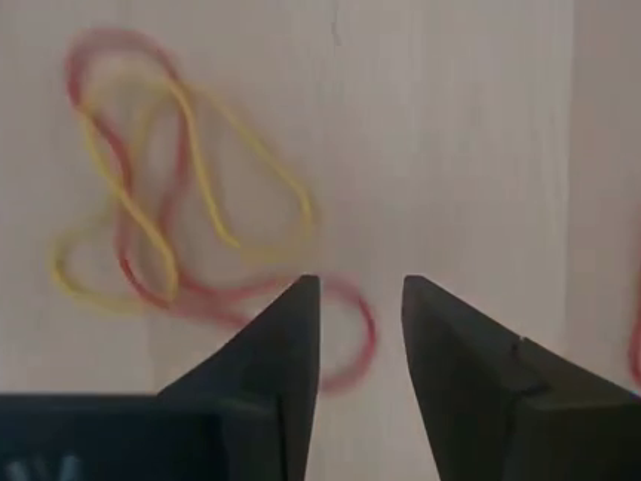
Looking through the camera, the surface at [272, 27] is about 13.7 centimeters away.
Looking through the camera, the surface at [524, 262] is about 15.1 centimeters away.
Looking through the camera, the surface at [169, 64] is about 13.8 centimeters away.
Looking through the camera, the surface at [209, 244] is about 14.6 centimeters away.
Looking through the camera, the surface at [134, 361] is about 15.1 centimeters away.
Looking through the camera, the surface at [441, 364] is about 8.3 centimeters away.
